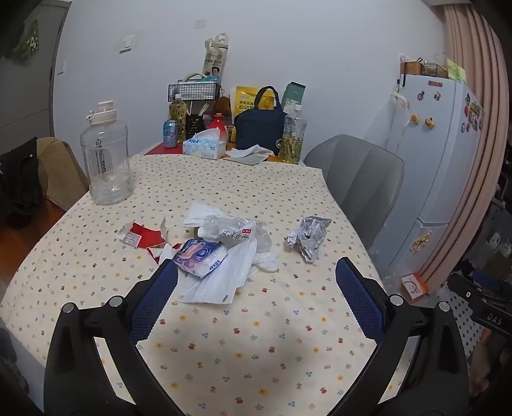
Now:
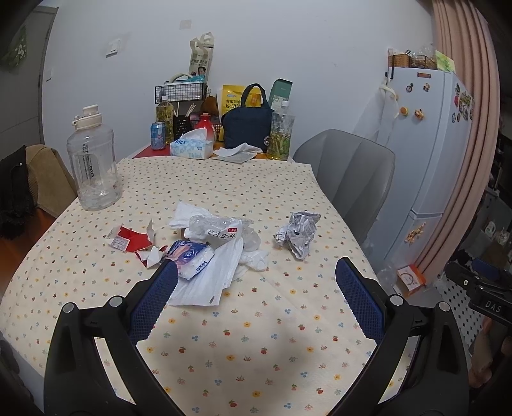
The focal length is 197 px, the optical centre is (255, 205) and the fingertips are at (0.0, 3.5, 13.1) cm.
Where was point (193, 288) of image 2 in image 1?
[206, 286]
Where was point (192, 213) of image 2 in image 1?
[206, 213]
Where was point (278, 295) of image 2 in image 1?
[287, 296]
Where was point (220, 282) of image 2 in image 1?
[233, 281]
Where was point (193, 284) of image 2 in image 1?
[205, 282]
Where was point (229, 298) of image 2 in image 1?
[240, 297]
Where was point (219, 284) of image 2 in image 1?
[233, 283]
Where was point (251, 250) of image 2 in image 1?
[263, 251]
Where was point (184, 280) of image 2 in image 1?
[197, 278]
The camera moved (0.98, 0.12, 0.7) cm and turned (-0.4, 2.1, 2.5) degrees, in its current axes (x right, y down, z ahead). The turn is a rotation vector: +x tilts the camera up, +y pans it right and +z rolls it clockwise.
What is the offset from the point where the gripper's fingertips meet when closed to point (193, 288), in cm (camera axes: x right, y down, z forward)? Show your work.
Same point in image 1: (206, 286)
Lens distortion: too large to triangulate
Depth by eye ≈ 20.7 cm
Right of the camera ≈ -7.2 cm
Down from the camera ≈ 9.7 cm
Offset = (right, down, depth) − fingertips = (-7.2, 9.7, 20.7) − (0.0, 3.5, 13.1) = (-7.2, 6.2, 7.6) cm
Between the fingers? no
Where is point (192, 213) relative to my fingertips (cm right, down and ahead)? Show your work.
Same point in image 1: (206, 213)
Lens distortion: small
With the camera's turn undone = (206, 213) rotated by (0.4, -2.1, -2.5) degrees = (199, 214)
Shift in x = 199 − 192 = 7 px, too small to triangulate
Depth by eye ≈ 30.6 cm
Right of the camera ≈ -10.2 cm
Down from the camera ≈ 1.4 cm
Offset = (right, down, depth) − fingertips = (-10.2, 1.4, 30.6) − (0.0, 3.5, 13.1) = (-10.2, -2.1, 17.5) cm
Between the fingers? no
